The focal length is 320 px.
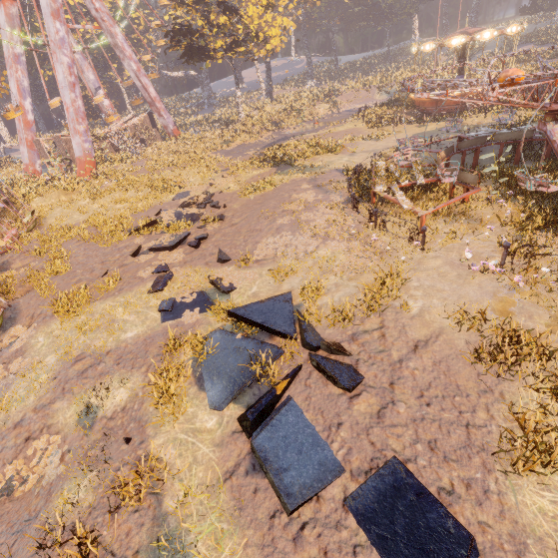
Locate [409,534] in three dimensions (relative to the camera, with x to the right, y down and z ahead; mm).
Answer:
(1718, 3387, 4372)

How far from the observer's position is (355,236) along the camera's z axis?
10.9 metres

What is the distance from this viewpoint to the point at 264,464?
5.31 meters

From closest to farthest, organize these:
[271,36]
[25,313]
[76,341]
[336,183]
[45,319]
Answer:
[76,341], [45,319], [25,313], [336,183], [271,36]

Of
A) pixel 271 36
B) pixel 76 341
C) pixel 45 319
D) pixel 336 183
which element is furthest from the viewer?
pixel 271 36

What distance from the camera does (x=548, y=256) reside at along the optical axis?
28.0ft

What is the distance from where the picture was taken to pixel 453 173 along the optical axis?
10.9 metres

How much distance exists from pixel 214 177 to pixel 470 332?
61.2 ft

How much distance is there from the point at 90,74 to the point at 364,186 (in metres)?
40.0

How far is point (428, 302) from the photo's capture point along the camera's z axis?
304 inches

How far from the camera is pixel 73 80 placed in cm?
2770

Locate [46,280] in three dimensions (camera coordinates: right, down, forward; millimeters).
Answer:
(-9340, 74, 12326)

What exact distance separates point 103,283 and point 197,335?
578 cm

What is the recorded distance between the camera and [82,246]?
15.3m

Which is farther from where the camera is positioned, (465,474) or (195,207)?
(195,207)

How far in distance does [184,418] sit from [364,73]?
78.2 m

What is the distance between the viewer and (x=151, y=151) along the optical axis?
118 feet

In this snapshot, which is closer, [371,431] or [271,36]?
[371,431]

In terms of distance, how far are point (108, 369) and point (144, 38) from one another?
67765 millimetres

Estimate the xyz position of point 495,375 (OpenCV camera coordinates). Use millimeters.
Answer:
(4007, 1797, 6181)

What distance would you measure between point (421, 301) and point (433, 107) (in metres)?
27.2

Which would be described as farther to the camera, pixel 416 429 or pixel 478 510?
pixel 416 429

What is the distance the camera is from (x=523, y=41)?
1917 inches
